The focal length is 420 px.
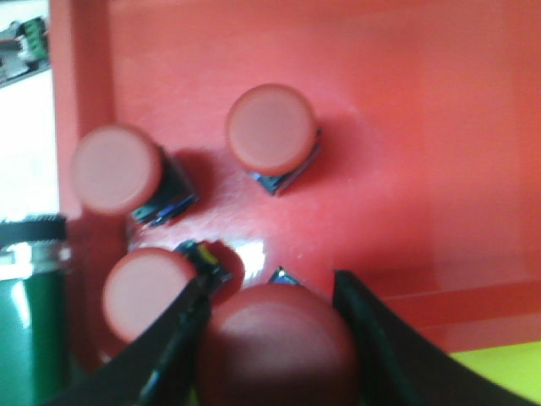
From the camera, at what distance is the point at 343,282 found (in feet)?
0.347

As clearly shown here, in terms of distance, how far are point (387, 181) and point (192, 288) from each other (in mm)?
168

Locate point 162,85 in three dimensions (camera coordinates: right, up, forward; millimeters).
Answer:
(-65, 67, 259)

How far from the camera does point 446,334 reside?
0.204 meters

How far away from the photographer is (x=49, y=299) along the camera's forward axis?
0.601 ft

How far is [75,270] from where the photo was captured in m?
0.212

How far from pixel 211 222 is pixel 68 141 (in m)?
0.089

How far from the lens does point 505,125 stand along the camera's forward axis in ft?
0.804

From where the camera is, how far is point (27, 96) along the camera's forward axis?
269mm

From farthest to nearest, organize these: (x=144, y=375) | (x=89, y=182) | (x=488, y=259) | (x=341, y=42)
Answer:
(x=341, y=42) → (x=488, y=259) → (x=89, y=182) → (x=144, y=375)

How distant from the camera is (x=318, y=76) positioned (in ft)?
0.836

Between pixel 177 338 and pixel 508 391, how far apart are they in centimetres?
5.7

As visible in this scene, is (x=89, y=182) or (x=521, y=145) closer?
(x=89, y=182)

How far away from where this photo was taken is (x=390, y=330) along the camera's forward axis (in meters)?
0.083

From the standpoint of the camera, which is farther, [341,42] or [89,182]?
[341,42]

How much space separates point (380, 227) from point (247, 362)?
6.70 inches

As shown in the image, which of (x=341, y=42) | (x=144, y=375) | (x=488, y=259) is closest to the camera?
(x=144, y=375)

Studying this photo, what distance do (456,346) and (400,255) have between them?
0.179 ft

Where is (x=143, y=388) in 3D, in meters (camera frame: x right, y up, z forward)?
(-0.019, -0.030, 0.066)

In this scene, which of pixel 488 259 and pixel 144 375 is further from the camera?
pixel 488 259

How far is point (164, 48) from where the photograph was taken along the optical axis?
0.263 m

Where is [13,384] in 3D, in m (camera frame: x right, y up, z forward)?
(-0.104, -0.078, 0.172)

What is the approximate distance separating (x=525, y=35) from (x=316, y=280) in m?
0.193
